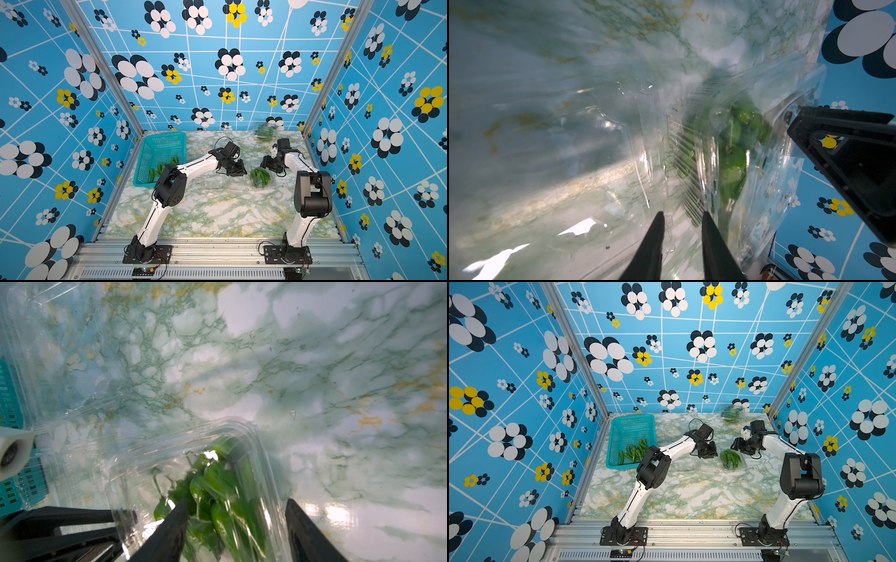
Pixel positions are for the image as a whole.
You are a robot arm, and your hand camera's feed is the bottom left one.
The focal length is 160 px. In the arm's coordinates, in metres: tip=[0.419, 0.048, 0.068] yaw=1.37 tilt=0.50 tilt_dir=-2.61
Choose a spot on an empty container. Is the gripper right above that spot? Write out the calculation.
Empty container: pixel (55, 354)
Going straight down, the gripper lands at: (252, 471)
Error right in the image ≈ -0.315 m
Error up in the image ≈ 0.127 m
Image right, in the arm's axes = (cos(yaw), sin(yaw)) = (cos(1.37), sin(1.37)) = (0.199, 0.980)
Image up, in the arm's axes = (-sin(yaw), cos(yaw)) = (-0.980, 0.199)
Move = error right × image right + error up × image up = -0.315 × (0.199, 0.980) + 0.127 × (-0.980, 0.199) = (-0.187, -0.283) m
Goal = tip + move = (0.419, 0.048) + (-0.187, -0.283) = (0.232, -0.235) m
Distance to move = √((-0.187)² + (-0.283)²) = 0.339 m
Lined up (within 0.02 m)? 0.339 ≥ 0.02, so no
